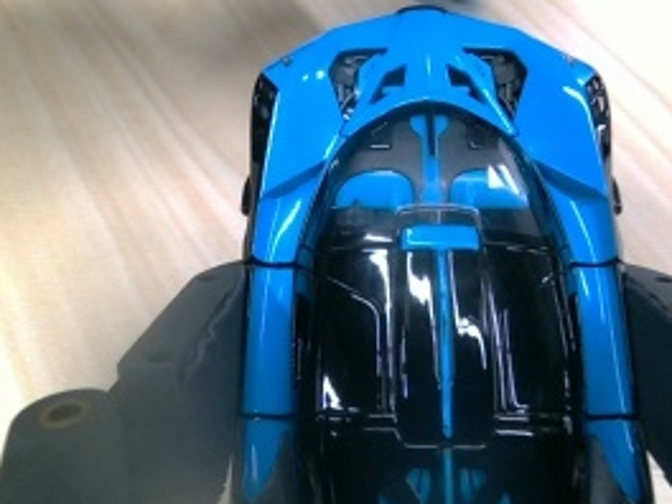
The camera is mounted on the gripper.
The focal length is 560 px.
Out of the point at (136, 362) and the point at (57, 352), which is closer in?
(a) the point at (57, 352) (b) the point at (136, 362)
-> (b)
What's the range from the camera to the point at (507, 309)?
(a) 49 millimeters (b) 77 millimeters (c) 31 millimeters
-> (b)
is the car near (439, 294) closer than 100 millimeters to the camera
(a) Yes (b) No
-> (a)
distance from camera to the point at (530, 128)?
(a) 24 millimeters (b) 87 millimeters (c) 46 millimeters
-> (b)
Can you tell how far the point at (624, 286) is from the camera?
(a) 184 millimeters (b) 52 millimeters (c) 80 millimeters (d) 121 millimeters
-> (c)
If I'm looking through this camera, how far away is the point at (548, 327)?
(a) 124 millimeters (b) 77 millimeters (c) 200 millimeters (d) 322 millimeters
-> (b)
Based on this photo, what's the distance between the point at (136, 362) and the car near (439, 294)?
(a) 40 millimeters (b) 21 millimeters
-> (a)
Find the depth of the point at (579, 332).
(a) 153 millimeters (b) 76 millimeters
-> (b)
